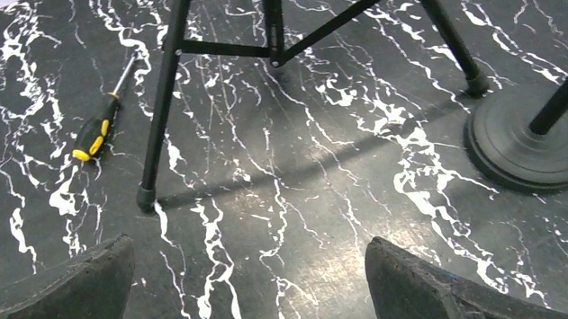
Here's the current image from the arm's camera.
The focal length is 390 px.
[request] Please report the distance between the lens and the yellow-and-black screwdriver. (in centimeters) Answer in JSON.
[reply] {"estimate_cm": 41.3}
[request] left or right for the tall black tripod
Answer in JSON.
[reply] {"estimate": "left"}
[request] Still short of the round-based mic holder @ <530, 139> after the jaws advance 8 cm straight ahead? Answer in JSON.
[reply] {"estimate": true}
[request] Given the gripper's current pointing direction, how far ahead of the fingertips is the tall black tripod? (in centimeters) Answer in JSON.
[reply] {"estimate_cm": 19.3}
